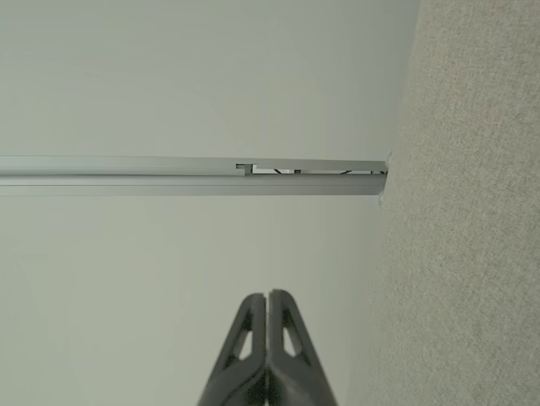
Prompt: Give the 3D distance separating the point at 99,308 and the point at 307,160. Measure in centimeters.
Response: 50.3

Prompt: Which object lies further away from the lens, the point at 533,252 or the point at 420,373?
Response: point at 420,373

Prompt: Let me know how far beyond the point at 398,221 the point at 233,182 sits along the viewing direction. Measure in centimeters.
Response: 37.8

